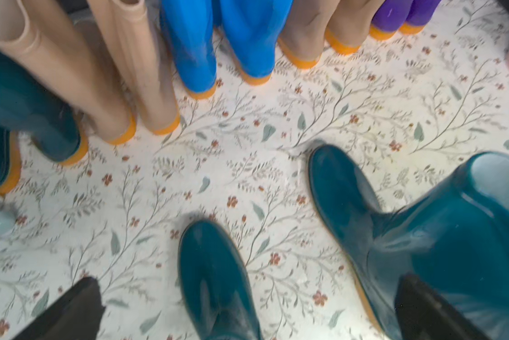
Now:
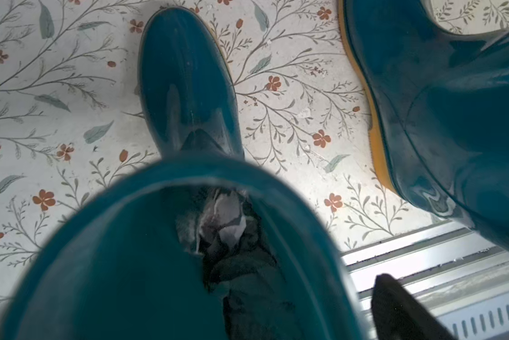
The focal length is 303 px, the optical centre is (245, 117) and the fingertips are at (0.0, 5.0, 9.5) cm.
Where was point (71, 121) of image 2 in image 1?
[130, 317]
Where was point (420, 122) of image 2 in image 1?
[376, 277]
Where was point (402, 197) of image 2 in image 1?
out of view
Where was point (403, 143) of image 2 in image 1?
[374, 294]
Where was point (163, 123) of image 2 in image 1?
[198, 309]
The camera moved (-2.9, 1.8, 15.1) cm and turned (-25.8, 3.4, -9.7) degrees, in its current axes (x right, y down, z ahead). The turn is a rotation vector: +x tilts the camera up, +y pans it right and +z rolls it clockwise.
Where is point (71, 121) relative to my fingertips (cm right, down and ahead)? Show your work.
Match in image 1: (130, 317)
Lens distortion: small
Without the rotation = (130, 317) rotated by (25.8, -3.4, 9.7) degrees = (110, 141)
Parallax in x = 110 − 71 = 39 px
Pixels from centre = 110 − 245 = -135 px
Depth = (focal length × move right − pixels from centre × move ahead) ÷ parallax = (303 × (-2.9) − (-135) × 15.1) ÷ 39 = (-878.7 − (-2038.5)) ÷ 39 = 1159.8 ÷ 39 = 29.7 cm
Right of the camera = (x − centre x) × depth ÷ focal length = (71 − 245) × 29.7 ÷ 303 = -17.1 cm
Down from the camera = (y − centre y) × depth ÷ focal length = (121 − 117) × 29.7 ÷ 303 = 0.4 cm
Offset = (right, down, depth) − fingertips = (-17.1, 0.4, 29.7) − (0.0, 5.0, 9.5) = (-17.1, -4.6, 20.2) cm
Between the fingers? no
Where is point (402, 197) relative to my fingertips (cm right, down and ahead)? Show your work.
Match in image 1: out of view, so can't triangulate
Estimated depth ≈ 29.7 cm
Right of the camera ≈ 15.3 cm
Down from the camera ≈ 7.4 cm
Offset = (right, down, depth) − fingertips = (15.3, 7.4, 29.7) − (0.0, 5.0, 9.5) = (15.3, 2.4, 20.2) cm
Between the fingers? no
